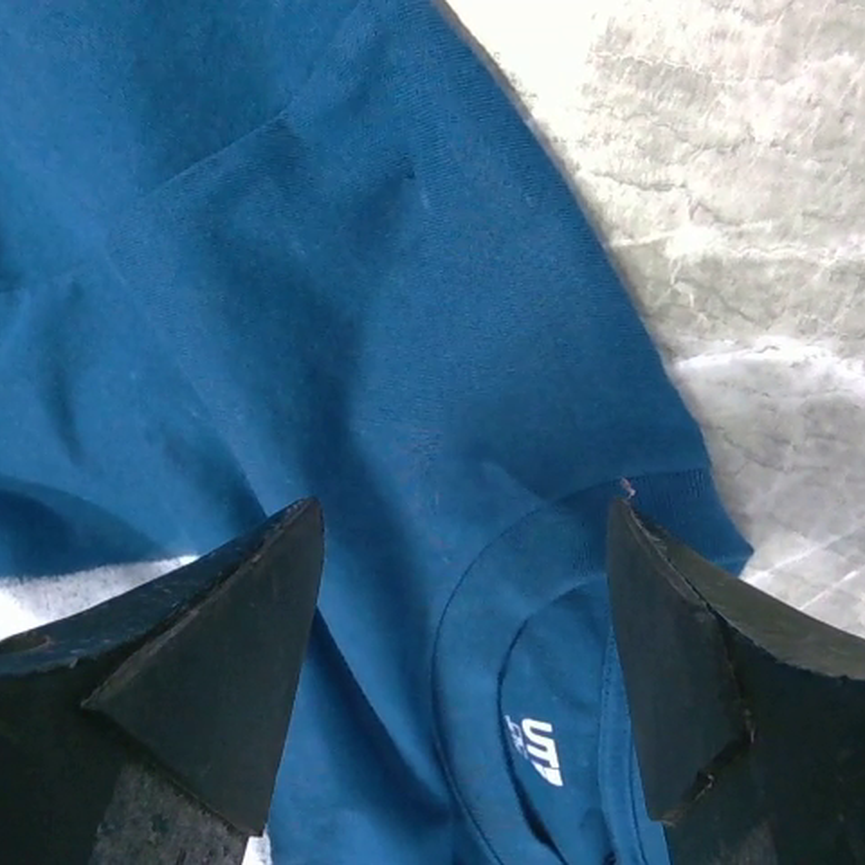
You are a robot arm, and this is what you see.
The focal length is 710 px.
* **the cloth seen at [245, 256] lateral offset:** left by 5 cm
* **TCP to the cloth seen at [245, 256] along tool axis:** 6 cm
